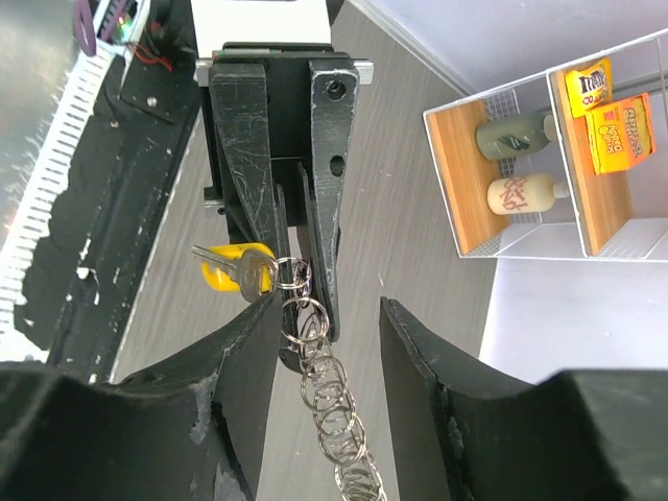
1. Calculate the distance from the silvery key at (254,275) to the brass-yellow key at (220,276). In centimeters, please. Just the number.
2.4
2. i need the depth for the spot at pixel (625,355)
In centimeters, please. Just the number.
69.0
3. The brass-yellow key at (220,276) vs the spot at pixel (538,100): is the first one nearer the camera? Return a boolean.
True
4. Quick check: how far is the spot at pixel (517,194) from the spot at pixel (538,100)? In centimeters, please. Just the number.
18.9
